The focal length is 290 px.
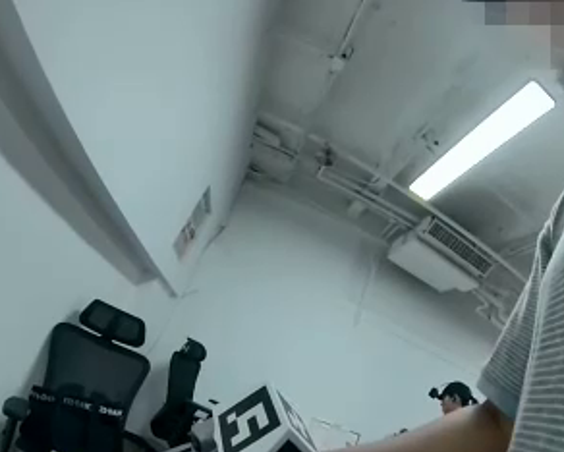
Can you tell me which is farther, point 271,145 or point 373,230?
point 373,230

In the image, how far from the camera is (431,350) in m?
3.178

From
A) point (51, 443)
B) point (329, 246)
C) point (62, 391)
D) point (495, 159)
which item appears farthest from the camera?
point (329, 246)

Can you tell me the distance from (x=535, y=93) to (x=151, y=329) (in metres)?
3.278

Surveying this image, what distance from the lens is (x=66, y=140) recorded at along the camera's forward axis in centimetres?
87.8

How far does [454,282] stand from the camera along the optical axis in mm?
3089

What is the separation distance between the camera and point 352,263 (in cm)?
348.9

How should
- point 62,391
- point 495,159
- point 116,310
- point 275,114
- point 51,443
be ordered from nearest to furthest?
point 51,443
point 62,391
point 116,310
point 495,159
point 275,114

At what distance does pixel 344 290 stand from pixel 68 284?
2.765 m

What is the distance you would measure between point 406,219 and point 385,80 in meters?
1.543

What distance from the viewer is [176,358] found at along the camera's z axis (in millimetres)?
2235

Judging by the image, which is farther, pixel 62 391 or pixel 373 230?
pixel 373 230

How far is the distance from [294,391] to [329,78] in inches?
111.70

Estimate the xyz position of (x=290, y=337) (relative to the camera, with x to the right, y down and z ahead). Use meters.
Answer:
(0.086, 1.177, 2.966)

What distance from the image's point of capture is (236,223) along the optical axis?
11.226ft

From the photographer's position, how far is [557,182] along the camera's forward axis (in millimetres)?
2038

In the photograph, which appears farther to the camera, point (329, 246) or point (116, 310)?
point (329, 246)

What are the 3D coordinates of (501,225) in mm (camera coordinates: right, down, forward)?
(2331, -150, 2758)

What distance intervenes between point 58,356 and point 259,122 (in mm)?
2512

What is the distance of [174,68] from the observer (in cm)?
122.4

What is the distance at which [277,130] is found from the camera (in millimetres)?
2893

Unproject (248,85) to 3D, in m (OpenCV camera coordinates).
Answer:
(-0.250, -1.046, 2.220)

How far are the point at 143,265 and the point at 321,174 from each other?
2.029 meters
